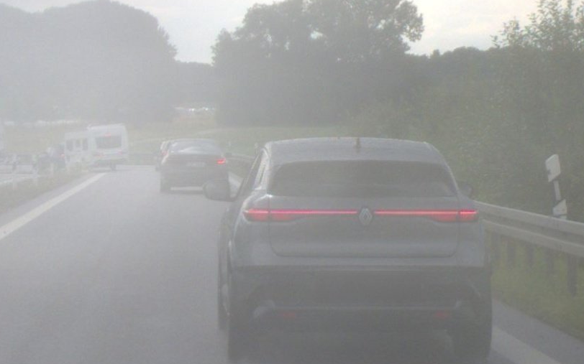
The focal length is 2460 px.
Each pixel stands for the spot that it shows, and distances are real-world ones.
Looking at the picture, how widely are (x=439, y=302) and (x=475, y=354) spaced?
0.40m

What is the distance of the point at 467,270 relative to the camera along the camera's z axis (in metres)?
15.2

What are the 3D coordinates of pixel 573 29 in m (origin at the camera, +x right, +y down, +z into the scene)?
(4.40, -2.37, 38.58)

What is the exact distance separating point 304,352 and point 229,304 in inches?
21.6

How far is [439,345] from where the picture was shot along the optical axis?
1521 cm

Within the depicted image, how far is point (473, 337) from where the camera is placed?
600 inches

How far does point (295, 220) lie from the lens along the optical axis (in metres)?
15.3

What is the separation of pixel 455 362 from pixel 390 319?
478 millimetres

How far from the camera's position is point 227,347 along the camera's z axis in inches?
596

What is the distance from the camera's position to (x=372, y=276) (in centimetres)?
1523

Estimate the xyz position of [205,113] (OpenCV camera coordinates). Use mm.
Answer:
(-538, -421, 15283)

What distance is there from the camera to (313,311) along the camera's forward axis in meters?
15.2

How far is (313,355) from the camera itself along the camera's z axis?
49.7 feet

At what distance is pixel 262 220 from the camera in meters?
15.3

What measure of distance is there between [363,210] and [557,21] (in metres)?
24.2

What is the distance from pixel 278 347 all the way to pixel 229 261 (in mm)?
607

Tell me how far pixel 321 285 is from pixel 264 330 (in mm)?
451

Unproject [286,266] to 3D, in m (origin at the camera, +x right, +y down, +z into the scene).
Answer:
(-0.03, 0.52, 15.19)
